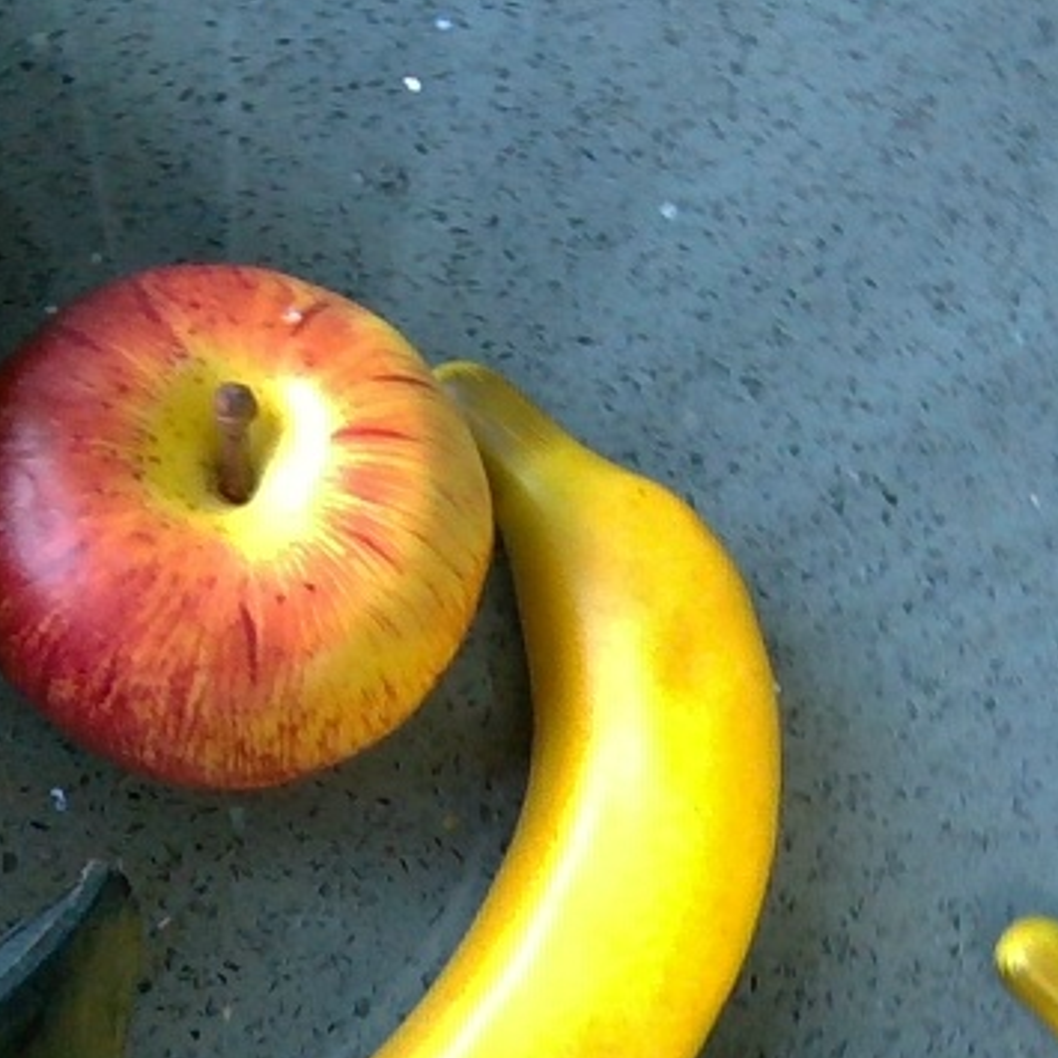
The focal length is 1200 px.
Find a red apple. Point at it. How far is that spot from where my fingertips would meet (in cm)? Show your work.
Where the fingertips would meet: pixel (604, 909), depth ≈ 10.2 cm
Red apple: pixel (222, 526), depth ≈ 14.7 cm
Forward = object depth − fingertip depth = 14.7 − 10.2 = 4.5 cm
Right of the fingertips ≈ -4.3 cm
Down from the fingertips ≈ -3.8 cm
Straight-line distance = √(forward² + right² + down²) = √(4.5² + (-4.3)² + (-3.8)²) = 7.3 cm
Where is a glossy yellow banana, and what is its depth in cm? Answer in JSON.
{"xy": [654, 794], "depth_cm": 17.4}
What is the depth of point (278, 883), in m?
0.20
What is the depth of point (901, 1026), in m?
0.21
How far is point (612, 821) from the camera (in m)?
0.17
